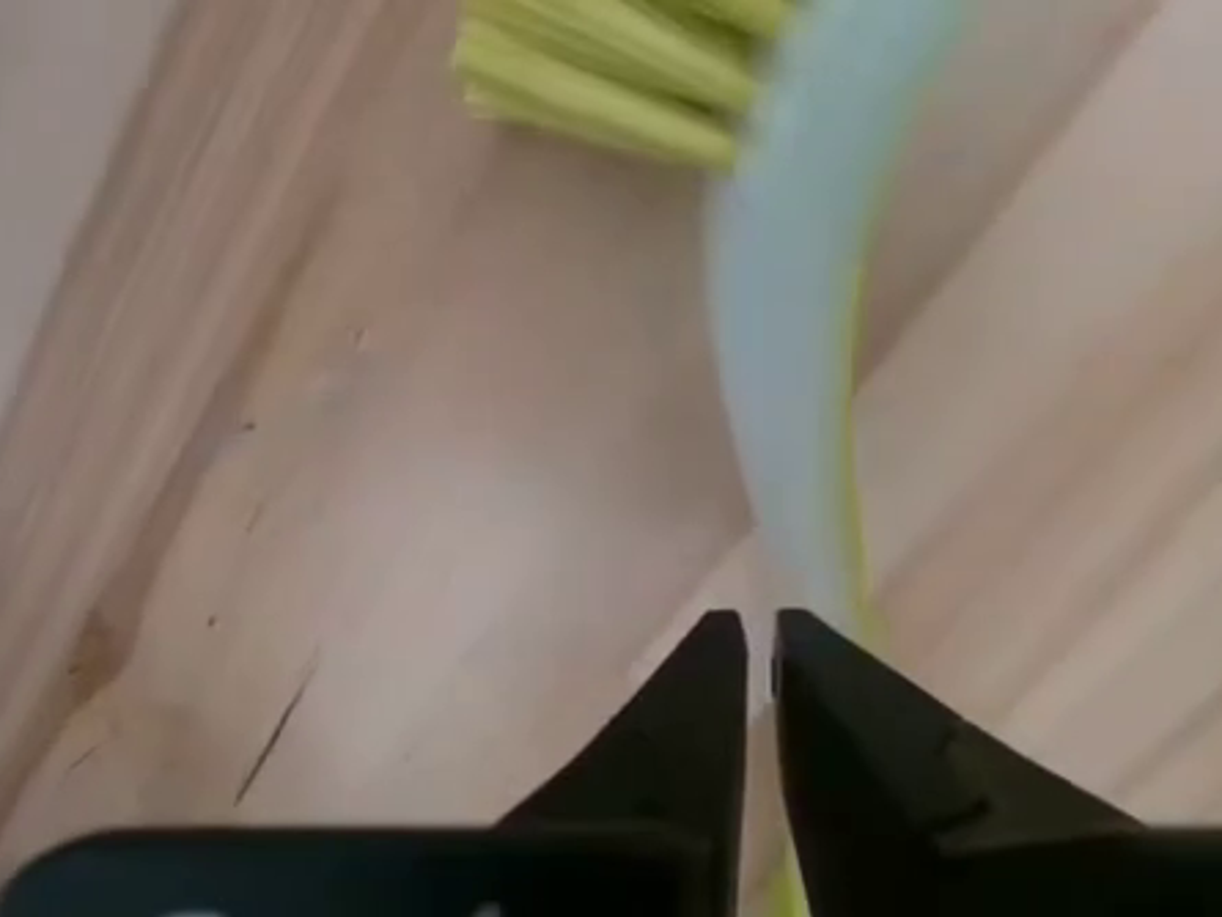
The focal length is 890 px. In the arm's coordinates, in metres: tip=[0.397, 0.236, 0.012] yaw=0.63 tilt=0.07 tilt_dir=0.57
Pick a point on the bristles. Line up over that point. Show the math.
Bristles: pixel (594, 67)
Spot straight below the gripper: (740, 578)
Error right in the image ≈ -0.019 m
Error up in the image ≈ 0.068 m
Image right, in the arm's axes = (cos(yaw), sin(yaw)) = (cos(0.63), sin(0.63)) = (0.808, 0.589)
Image up, in the arm's axes = (-sin(yaw), cos(yaw)) = (-0.589, 0.808)
Move = error right * image right + error up * image up = -0.019 * (0.808, 0.589) + 0.068 * (-0.589, 0.808) = (-0.055, 0.044) m
Target = tip + move = (0.397, 0.236) + (-0.055, 0.044) = (0.342, 0.280) m
Distance to move = sqrt((-0.055)^2 + 0.044^2) = 0.070 m
Already lined up (within 0.02 m)? 0.070 >= 0.02, so no
